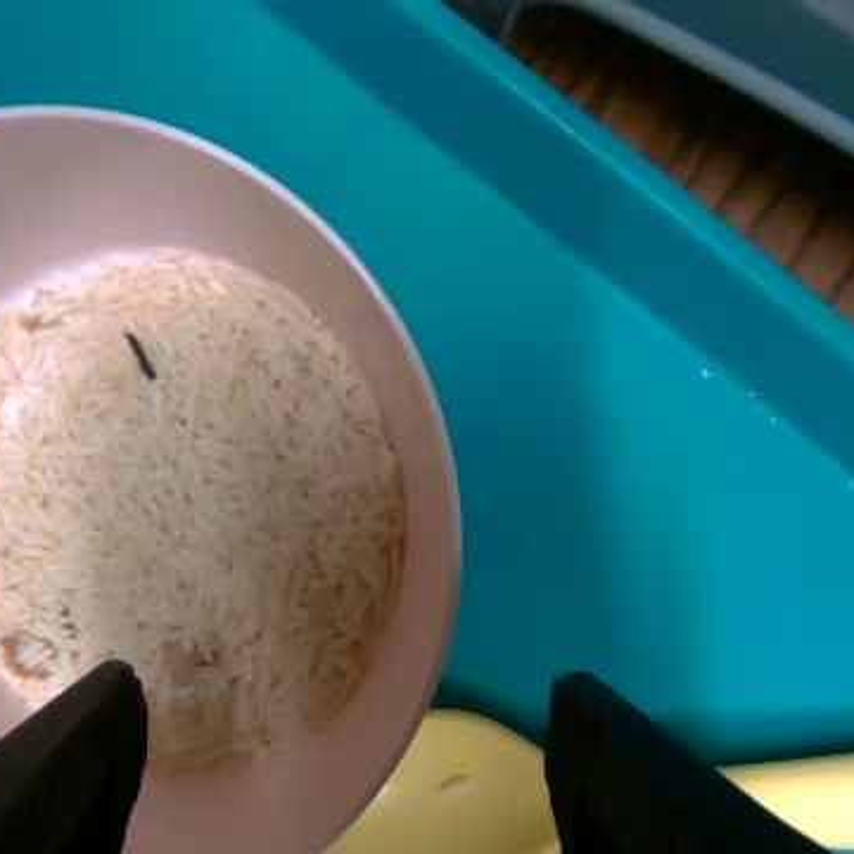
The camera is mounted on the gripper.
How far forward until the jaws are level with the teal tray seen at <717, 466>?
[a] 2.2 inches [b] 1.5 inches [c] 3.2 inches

[a] 2.2 inches

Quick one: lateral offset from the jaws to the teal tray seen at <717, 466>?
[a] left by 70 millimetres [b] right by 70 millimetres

[b] right by 70 millimetres

